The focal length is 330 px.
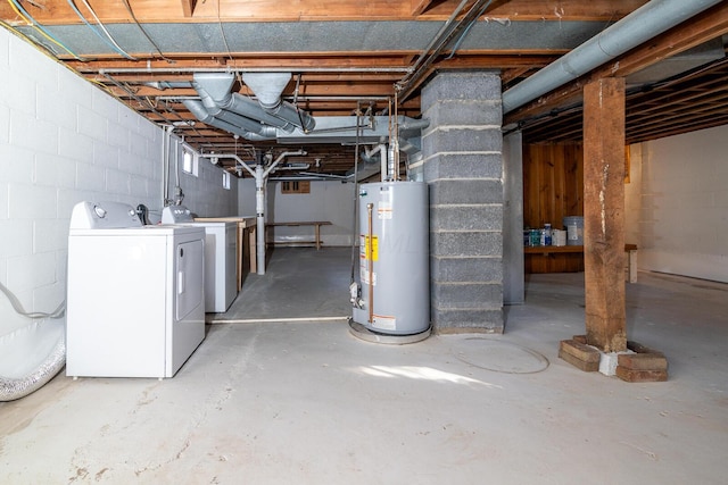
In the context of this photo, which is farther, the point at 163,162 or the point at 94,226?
the point at 163,162

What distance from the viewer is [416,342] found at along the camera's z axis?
2.42m

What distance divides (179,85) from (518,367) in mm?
3193

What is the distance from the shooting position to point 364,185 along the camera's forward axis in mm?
2570

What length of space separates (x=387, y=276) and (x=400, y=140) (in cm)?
145

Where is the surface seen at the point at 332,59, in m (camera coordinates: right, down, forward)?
(-0.22, -1.31, 2.39)

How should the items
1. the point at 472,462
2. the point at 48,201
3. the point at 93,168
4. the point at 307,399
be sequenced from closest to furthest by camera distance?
the point at 472,462
the point at 307,399
the point at 48,201
the point at 93,168

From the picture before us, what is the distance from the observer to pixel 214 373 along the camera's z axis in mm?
1937

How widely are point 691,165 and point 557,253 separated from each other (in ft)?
7.12

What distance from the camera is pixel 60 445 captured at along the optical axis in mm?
1313

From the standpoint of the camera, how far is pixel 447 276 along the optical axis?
2545 mm

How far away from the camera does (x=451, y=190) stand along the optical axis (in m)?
2.53

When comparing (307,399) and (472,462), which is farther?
(307,399)

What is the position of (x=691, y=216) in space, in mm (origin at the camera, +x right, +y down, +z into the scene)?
(4846, -388, 4945)

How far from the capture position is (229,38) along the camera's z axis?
2025 mm

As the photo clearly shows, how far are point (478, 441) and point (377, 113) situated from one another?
3.07m

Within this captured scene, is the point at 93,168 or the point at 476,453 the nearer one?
the point at 476,453

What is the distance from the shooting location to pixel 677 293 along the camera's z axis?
155 inches

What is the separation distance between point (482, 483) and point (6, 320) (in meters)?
2.39

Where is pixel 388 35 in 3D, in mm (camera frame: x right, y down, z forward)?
(148, -1252, 2018)

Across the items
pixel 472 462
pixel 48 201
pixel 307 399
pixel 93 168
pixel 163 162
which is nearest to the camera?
pixel 472 462

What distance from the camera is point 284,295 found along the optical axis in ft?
12.7

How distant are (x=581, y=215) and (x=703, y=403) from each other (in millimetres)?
4382
